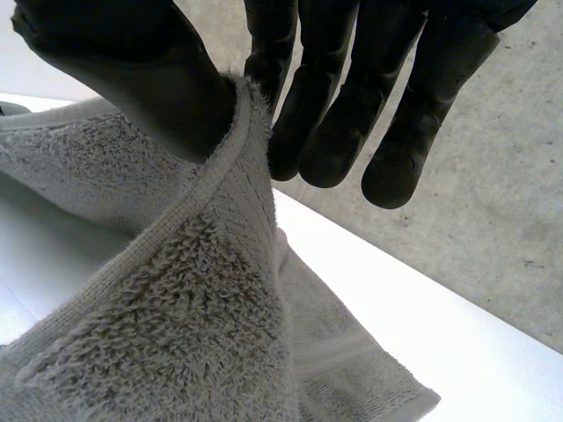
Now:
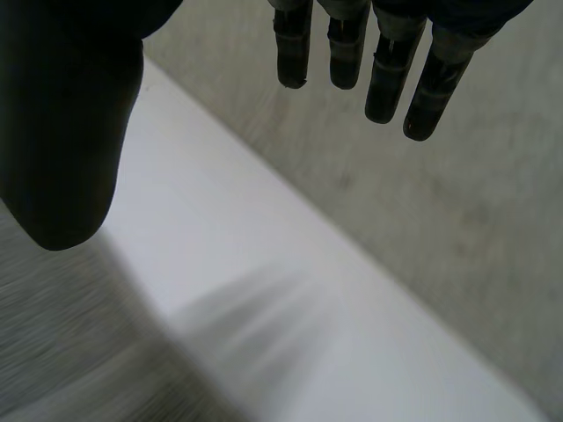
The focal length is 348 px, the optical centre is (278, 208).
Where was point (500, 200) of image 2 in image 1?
[554, 214]
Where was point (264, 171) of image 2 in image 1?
[327, 226]
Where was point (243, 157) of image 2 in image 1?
[306, 217]
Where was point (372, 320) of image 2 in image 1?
[467, 346]
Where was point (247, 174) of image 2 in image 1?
[316, 232]
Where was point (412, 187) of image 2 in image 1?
[468, 217]
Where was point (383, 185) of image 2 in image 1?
[440, 219]
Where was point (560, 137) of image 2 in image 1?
out of view
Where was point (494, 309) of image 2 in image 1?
out of view
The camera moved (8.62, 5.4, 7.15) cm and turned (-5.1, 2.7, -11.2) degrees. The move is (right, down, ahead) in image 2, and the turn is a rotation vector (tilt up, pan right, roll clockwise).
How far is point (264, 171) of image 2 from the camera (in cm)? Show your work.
Same point in image 1: (327, 226)
Lens distortion: small
Without the rotation = (327, 226) rotated by (5.1, -2.7, 11.2) degrees = (309, 203)
Parallax in x = 309 − 264 = 45 px
Pixels from centre = 309 − 278 = 31 px
Depth = (focal length × move right − pixels from centre × move ahead) ÷ parallax = (348 × 8.62 − 31 × 7.15) ÷ 45 = (2999.76 − 221.65) ÷ 45 = 2778.11 ÷ 45 = 61.7 cm
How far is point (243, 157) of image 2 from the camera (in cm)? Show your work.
Same point in image 1: (306, 217)
Lens distortion: small
Without the rotation = (306, 217) rotated by (5.1, -2.7, 11.2) degrees = (290, 190)
Parallax in x = 290 − 243 = 47 px
Pixels from centre = 290 − 278 = 12 px
Depth = (focal length × move right − pixels from centre × move ahead) ÷ parallax = (348 × 8.62 − 12 × 7.15) ÷ 47 = (2999.76 − 85.8) ÷ 47 = 2913.96 ÷ 47 = 62.0 cm
